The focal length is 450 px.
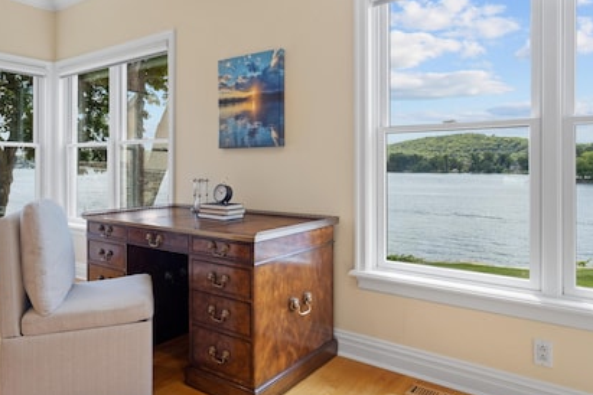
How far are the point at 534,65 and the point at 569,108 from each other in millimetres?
255

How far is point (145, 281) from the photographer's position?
7.57 feet

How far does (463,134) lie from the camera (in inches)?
94.8

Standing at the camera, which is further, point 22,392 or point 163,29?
point 163,29

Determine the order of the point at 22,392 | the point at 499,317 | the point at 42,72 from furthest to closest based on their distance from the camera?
the point at 42,72 > the point at 499,317 > the point at 22,392

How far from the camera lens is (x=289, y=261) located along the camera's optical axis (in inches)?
89.7

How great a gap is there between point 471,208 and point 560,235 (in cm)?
42

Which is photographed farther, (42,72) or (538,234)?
(42,72)

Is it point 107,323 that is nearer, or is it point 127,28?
point 107,323

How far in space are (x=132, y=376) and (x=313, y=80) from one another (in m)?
1.84

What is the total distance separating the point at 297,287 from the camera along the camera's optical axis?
235 centimetres

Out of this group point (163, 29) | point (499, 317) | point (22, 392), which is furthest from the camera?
point (163, 29)

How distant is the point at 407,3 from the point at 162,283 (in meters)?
2.23

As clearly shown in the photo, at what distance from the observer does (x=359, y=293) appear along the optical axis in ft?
8.59

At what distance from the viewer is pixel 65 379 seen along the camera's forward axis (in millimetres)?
1953

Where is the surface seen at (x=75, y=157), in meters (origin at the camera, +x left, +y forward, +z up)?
(2.25, 4.44, 0.41)

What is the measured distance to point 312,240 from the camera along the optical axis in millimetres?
2459

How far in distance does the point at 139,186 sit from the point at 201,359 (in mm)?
2123

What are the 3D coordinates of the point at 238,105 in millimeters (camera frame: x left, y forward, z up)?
(395, 3014, 624)

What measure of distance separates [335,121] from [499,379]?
153 centimetres

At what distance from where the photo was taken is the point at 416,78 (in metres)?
2.51

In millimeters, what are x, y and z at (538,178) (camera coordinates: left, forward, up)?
(-1118, 2190, 97)

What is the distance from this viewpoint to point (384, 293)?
2.54 meters
